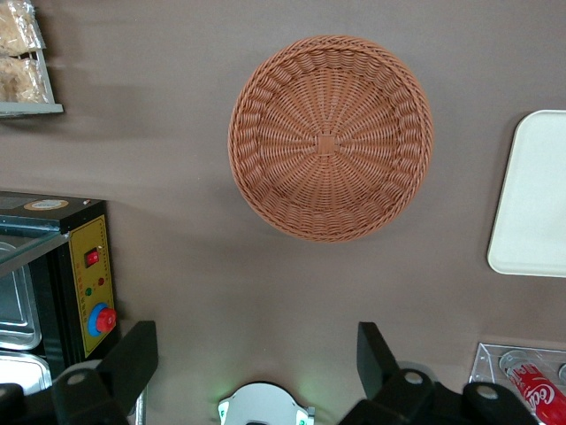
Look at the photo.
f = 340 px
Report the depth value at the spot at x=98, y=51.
0.534 meters.
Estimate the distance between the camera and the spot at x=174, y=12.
0.508 meters.
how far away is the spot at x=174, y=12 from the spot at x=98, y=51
0.138 meters.
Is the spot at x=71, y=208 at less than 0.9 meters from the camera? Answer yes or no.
Yes.
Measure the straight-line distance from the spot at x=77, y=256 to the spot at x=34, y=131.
0.238 meters.
